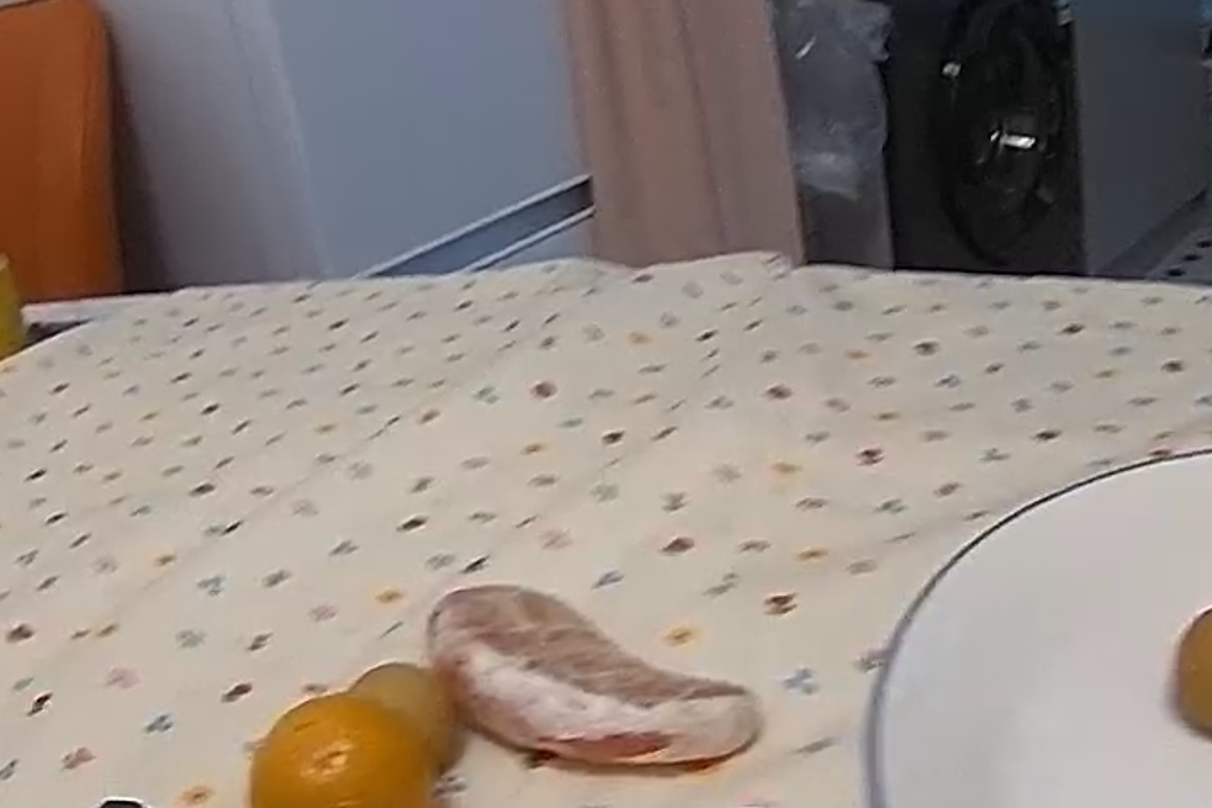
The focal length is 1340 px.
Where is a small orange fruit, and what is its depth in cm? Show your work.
Location: (339, 787)
Edge pixels: (250, 795), (434, 795)
Span in the image = 434 - 250 = 184 px
Actual span ≈ 3.6 cm
Distance from the camera = focal length · actual span / span in the image = 1340 · 3.6 / 184 = 26.2 cm
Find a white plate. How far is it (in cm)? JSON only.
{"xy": [1032, 764], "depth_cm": 23.6}
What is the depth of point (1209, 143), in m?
2.287
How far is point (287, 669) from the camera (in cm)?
34.3
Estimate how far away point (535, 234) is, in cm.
125.7
